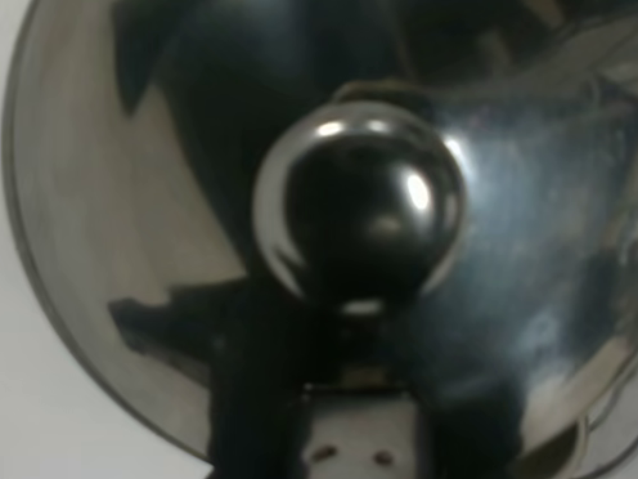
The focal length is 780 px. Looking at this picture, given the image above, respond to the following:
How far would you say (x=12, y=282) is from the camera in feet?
1.068

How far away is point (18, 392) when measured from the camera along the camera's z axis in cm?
35.2

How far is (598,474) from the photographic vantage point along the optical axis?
0.249 meters

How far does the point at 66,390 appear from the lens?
34.2cm

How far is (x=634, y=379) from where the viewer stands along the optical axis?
232 mm

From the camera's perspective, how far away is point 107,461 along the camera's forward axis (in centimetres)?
35.0

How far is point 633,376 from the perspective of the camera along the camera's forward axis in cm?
23.2

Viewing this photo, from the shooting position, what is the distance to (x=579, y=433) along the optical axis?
0.700ft

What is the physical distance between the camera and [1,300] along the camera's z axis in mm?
332
